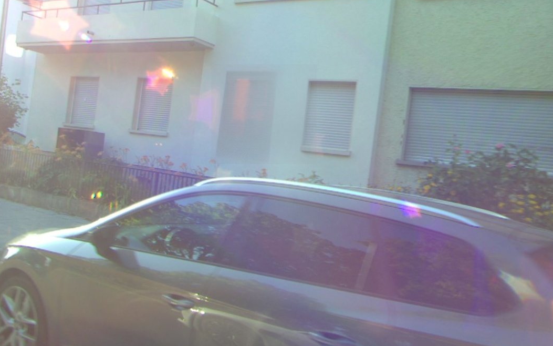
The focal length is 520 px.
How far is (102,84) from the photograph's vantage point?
14.6 m

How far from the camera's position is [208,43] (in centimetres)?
1199

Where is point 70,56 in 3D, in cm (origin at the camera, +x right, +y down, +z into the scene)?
(-598, -329, 1559)

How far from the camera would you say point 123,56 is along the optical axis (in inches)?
559

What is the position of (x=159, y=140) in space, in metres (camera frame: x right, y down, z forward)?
(-2.91, -0.78, 13.24)

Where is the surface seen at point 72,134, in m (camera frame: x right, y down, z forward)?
(-5.26, -0.96, 13.80)

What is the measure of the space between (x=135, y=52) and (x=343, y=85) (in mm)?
6232

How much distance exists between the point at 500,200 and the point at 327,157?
442 centimetres

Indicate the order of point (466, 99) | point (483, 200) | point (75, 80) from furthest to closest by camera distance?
point (75, 80) > point (466, 99) > point (483, 200)

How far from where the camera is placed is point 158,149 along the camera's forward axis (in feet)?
43.3

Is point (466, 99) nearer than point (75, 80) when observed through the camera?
Yes

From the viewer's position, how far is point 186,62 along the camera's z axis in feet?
42.2

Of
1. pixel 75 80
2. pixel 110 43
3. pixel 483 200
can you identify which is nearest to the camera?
pixel 483 200

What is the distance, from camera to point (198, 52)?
12622mm

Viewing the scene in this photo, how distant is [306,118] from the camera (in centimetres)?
1074

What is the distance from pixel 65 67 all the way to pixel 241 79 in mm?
6851

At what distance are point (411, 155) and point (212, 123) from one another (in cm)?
476

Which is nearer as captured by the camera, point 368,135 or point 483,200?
point 483,200

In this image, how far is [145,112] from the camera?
13.8 meters

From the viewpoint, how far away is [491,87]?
28.4ft

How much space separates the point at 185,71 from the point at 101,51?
9.94 ft

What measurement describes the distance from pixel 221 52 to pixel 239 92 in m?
1.03

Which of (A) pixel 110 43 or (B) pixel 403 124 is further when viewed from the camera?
(A) pixel 110 43
